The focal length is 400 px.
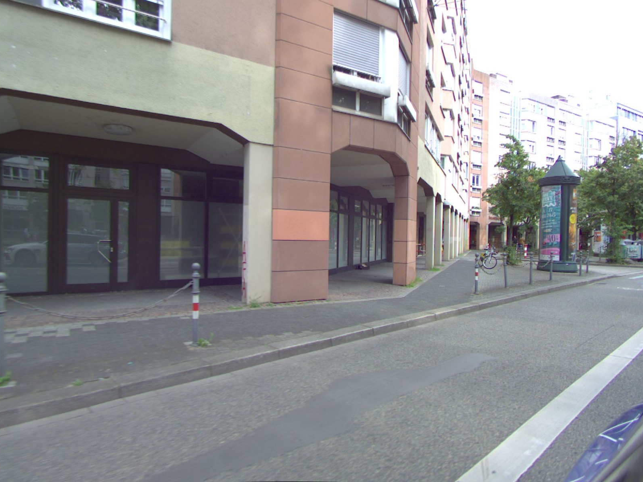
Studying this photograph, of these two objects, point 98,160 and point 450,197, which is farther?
point 450,197

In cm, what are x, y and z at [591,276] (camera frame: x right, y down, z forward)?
(1082, 136, 1696)

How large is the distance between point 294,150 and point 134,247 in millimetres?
4406

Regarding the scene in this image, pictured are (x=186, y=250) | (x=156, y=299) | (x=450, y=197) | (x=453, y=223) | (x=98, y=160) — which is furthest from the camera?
(x=453, y=223)

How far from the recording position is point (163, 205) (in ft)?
31.1

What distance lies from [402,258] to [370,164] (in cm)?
279

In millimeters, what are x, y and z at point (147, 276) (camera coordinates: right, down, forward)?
(-4153, 829, 9265)

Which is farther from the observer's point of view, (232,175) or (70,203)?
(232,175)

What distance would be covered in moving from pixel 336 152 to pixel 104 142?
217 inches

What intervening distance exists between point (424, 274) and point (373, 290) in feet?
16.6

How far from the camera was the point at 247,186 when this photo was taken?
310 inches

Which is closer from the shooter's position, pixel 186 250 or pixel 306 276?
pixel 306 276

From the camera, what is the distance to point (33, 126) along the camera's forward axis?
25.3ft

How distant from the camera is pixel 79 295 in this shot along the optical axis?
7.98 metres

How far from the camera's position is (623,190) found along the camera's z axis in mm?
27487

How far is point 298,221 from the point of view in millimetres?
8290

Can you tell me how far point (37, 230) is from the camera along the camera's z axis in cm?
803

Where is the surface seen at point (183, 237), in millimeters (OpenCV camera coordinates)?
(-3459, -79, 9773)

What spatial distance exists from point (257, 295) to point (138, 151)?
448cm

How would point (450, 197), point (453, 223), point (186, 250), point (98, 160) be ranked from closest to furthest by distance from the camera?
point (98, 160)
point (186, 250)
point (450, 197)
point (453, 223)

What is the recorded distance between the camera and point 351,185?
15530mm

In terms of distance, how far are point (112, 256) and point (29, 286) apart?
1.69m

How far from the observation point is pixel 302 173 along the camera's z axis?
8.32 metres
